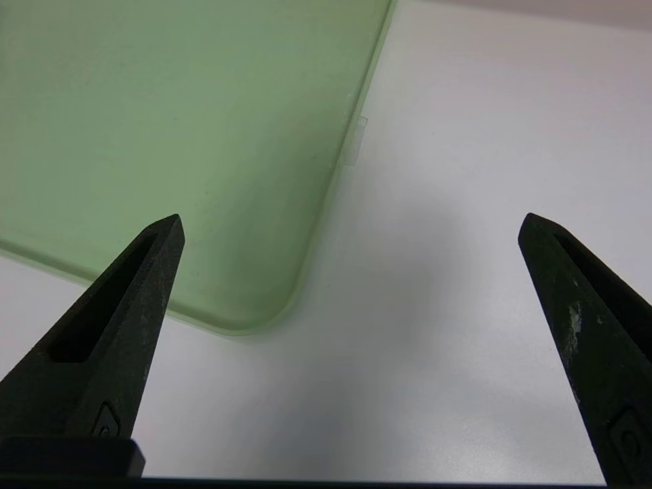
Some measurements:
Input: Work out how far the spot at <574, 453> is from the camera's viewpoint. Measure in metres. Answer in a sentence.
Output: In camera coordinates, the spot at <574, 453> has a depth of 0.20 m.
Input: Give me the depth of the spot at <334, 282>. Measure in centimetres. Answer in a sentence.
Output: The estimated depth of the spot at <334, 282> from the camera is 24 cm.
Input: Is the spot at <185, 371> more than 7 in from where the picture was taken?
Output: yes
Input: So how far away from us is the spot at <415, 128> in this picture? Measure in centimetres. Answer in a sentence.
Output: The range from the camera to the spot at <415, 128> is 25 cm.
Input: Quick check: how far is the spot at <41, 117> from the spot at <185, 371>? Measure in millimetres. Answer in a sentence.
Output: The vector from the spot at <41, 117> to the spot at <185, 371> has a length of 198 mm.
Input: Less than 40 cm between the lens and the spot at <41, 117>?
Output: yes
